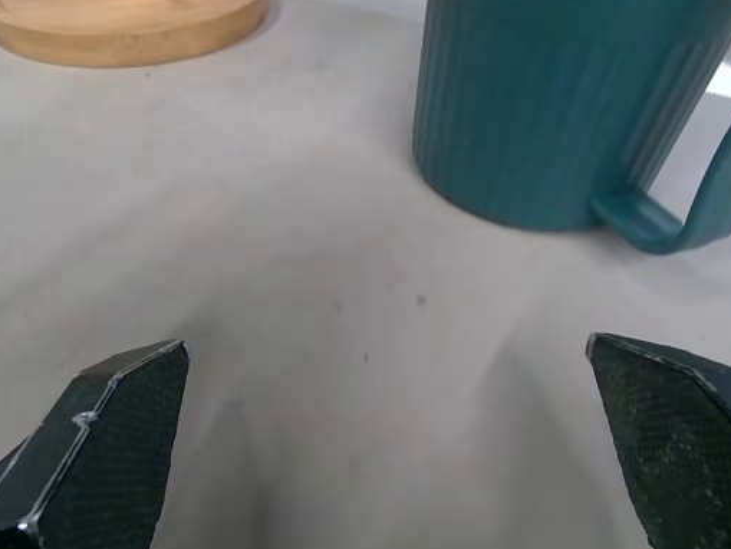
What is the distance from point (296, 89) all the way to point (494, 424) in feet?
0.492

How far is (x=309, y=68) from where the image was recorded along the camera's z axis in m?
0.228

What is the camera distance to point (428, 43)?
156 mm

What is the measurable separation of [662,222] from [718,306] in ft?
0.086

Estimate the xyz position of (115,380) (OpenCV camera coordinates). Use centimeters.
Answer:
(-3.3, 1.4, 7.1)

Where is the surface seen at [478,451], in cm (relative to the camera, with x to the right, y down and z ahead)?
(2.2, 3.5, 11.1)

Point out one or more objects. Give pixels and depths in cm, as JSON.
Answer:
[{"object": "mug", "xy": [582, 79], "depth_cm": 13.2}]

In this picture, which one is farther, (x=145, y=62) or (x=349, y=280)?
(x=145, y=62)

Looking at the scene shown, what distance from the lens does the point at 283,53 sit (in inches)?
9.25

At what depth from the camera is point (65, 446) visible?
6.1 centimetres

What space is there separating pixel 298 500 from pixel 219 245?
0.242ft

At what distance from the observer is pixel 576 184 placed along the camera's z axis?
5.96 inches

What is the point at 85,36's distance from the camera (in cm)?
20.5

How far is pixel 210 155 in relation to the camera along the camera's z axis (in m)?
0.179

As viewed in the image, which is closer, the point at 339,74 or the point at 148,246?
the point at 148,246

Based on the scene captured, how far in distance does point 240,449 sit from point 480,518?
0.151 ft

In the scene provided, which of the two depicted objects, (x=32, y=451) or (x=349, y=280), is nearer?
(x=32, y=451)

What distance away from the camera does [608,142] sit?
0.144 metres
